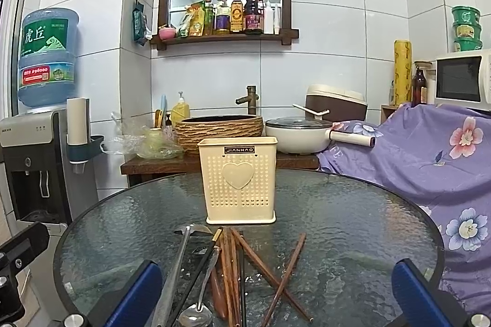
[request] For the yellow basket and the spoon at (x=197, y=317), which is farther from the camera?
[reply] the yellow basket
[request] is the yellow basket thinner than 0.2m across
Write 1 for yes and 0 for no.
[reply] 1
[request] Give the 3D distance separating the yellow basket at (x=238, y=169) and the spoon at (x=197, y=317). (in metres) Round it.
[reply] 0.29m
